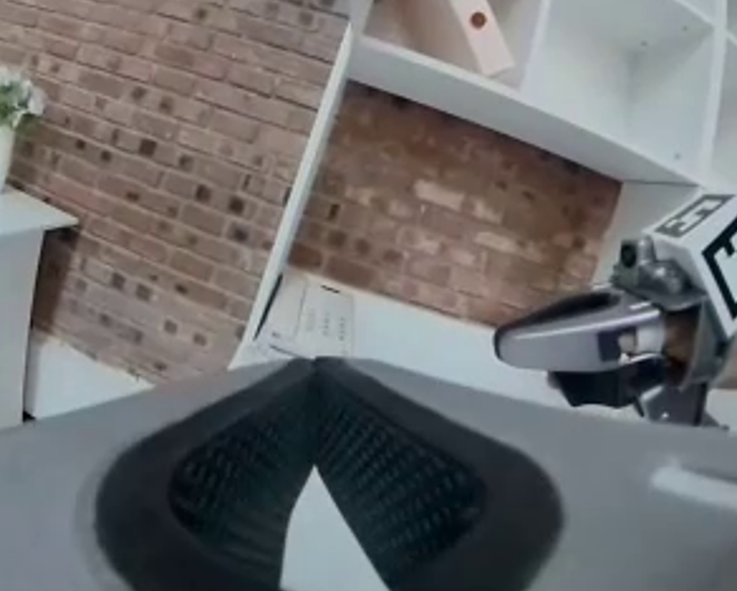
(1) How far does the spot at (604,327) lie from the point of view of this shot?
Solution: 215 millimeters
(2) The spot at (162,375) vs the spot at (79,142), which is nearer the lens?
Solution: The spot at (79,142)
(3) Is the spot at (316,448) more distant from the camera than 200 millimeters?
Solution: No
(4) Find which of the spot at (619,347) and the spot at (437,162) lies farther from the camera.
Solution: The spot at (437,162)
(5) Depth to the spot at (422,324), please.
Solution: 857 millimeters
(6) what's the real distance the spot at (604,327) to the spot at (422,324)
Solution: 644 millimeters
